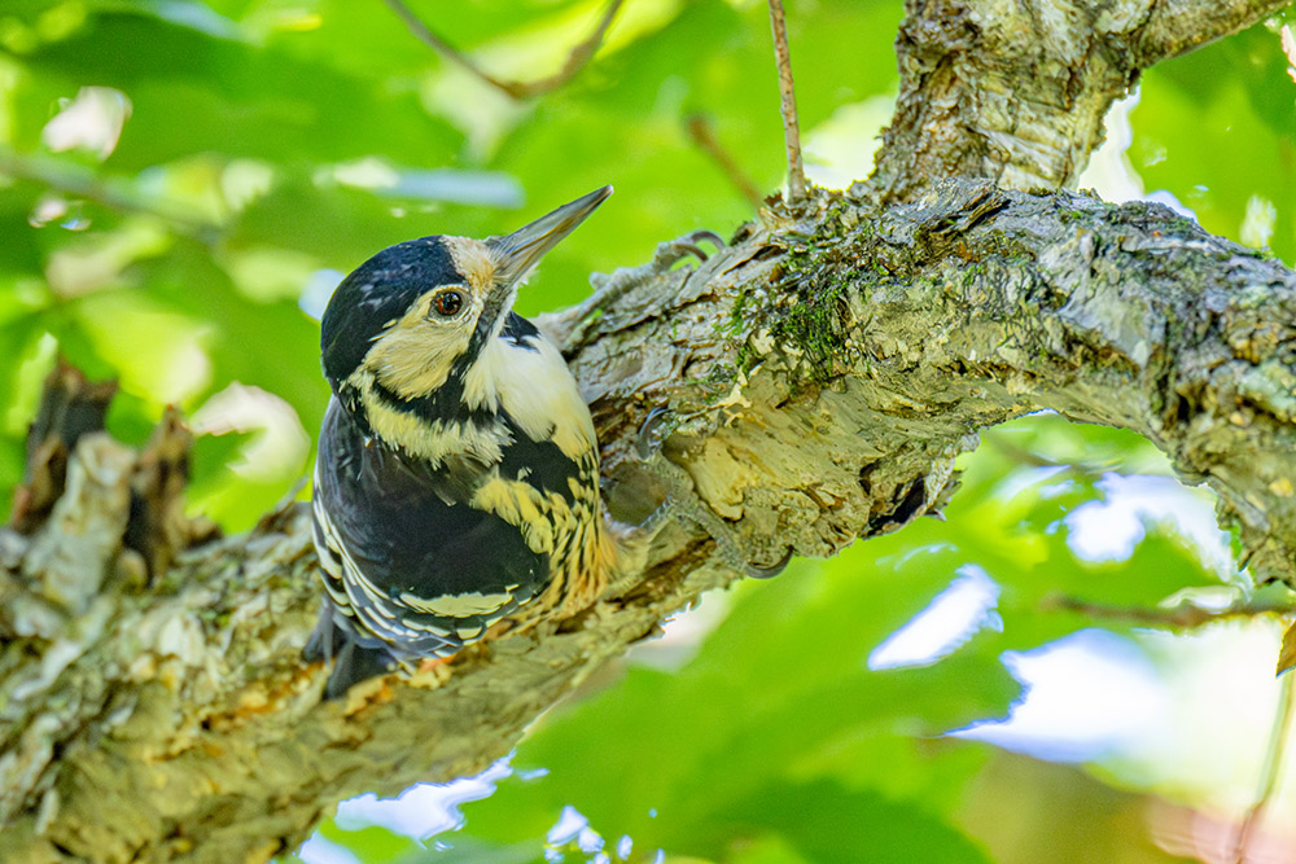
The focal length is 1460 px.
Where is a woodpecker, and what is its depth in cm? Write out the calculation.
Position in the image: (451, 459)
Edges: (436, 657), (467, 237)
Size in pixels = sqrt((467 - 436)^2 + (657 - 237)^2) = 421 px
Real size ≈ 8.6 cm
Depth = focal length * real size / size in pixels = 1460 * 8.6 / 421 = 29.8 cm
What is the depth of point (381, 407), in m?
0.296
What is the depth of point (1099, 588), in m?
0.327
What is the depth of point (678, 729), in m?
0.322
